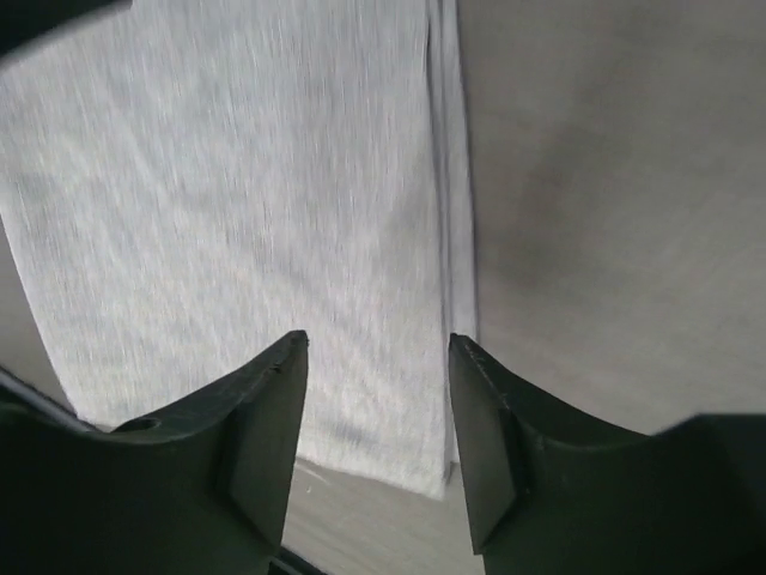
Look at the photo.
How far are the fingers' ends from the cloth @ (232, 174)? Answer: Distance is 10.9 cm.
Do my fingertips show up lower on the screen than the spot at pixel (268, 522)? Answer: No.
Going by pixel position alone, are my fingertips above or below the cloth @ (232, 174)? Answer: The fingertips appear below the cloth @ (232, 174) in the picture.
